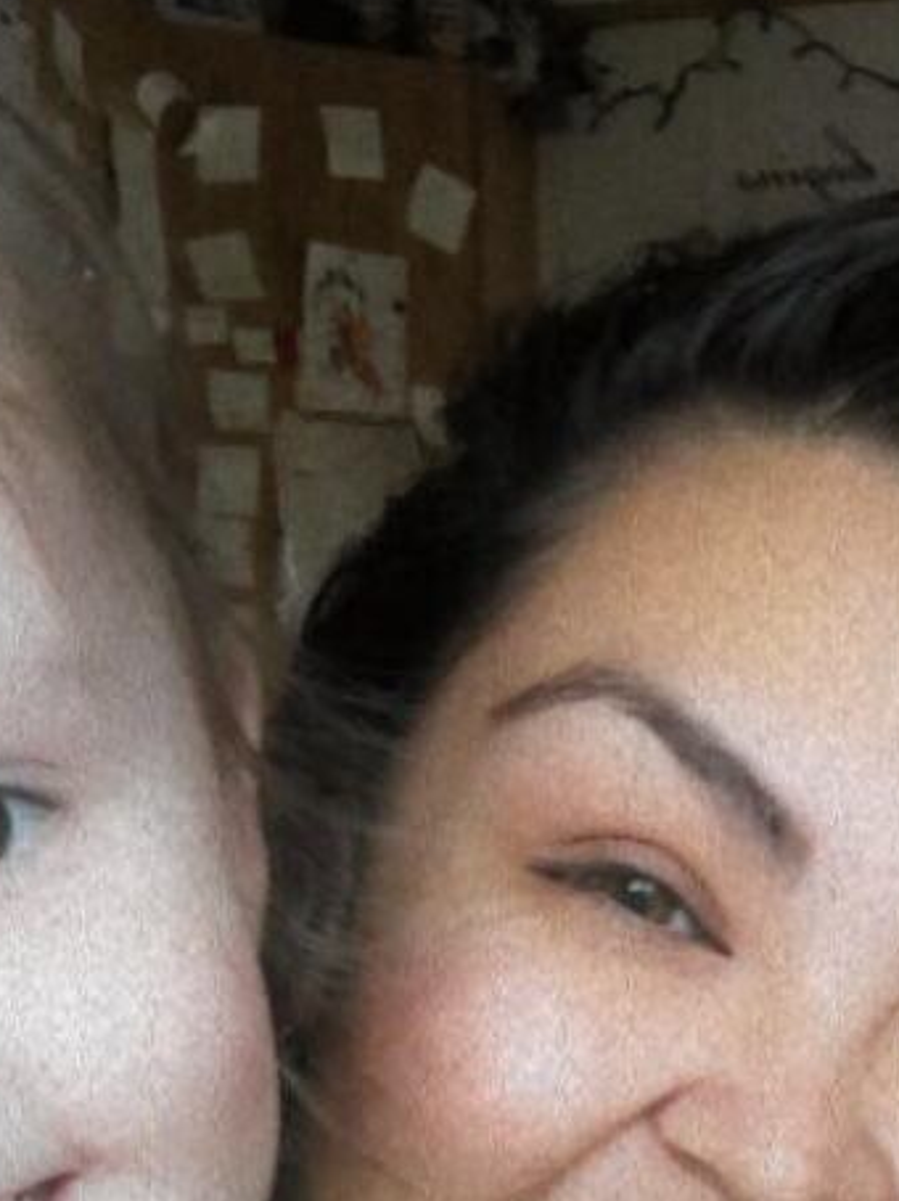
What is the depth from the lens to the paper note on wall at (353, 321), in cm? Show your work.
Edges: (357, 249), (352, 417)
True size across the view: about 19.8 cm
Size in the image = sqrt((357 - 352)^2 + (417 - 249)^2) = 168 px
Focal length: about 3070 px
Distance from the camera = focal length * true size / size in the image = 3070 * 19.8 / 168 = 361.8 cm
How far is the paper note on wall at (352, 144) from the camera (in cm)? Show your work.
Edges: (354, 106), (354, 181)
True size across the view: about 9.2 cm
Size in the image = 181 - 106 = 75 px
Distance from the camera = focal length * true size / size in the image = 3070 * 9.2 / 75 = 376.6 cm
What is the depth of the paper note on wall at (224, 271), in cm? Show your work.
Edges: (186, 266), (259, 266)
True size across the view: about 8.2 cm
Size in the image = 259 - 186 = 73 px
Distance from the camera = focal length * true size / size in the image = 3070 * 8.2 / 73 = 344.8 cm
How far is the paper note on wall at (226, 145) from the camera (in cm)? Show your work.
Edges: (181, 151), (261, 150)
True size across the view: about 9.1 cm
Size in the image = sqrt((261 - 181)^2 + (151 - 150)^2) = 80 px
Distance from the camera = focal length * true size / size in the image = 3070 * 9.1 / 80 = 349.2 cm
